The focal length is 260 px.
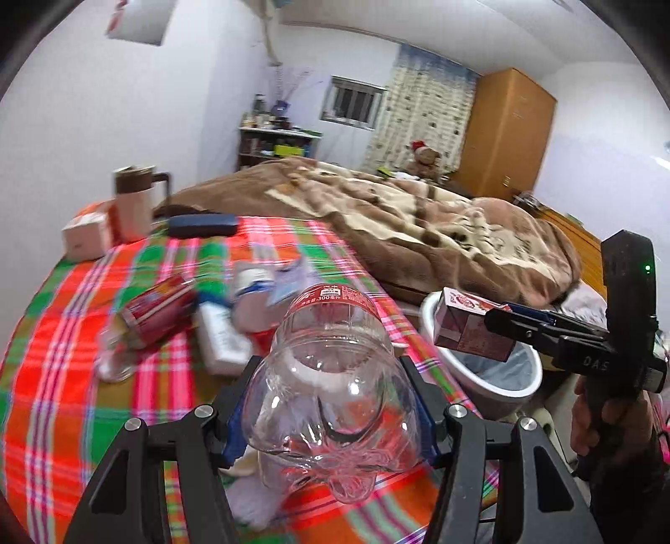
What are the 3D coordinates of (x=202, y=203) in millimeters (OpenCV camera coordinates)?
(-328, -226, 565)

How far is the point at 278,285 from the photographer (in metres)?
0.239

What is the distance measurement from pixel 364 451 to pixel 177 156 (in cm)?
176.5

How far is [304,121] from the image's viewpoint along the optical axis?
225.7 cm

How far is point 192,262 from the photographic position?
0.356 m

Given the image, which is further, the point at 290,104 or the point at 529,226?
the point at 290,104

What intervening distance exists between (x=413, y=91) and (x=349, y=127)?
806mm

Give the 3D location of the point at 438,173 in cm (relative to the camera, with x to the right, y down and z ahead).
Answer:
(109.3, -122.6, 228.7)

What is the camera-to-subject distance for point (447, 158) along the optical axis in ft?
7.382

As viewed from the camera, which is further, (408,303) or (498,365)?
(408,303)

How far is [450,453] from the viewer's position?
61 mm

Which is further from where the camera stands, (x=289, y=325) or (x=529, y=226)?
(x=529, y=226)

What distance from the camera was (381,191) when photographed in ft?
3.783

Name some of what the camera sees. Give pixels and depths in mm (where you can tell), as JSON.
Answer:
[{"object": "plaid-covered worktop", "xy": [67, 377]}, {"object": "red label", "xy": [339, 296], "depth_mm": 121}]

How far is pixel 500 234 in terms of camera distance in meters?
0.915

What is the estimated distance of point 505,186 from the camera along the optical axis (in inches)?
66.62

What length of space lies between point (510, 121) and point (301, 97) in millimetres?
2019

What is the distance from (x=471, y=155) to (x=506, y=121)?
1.910 ft
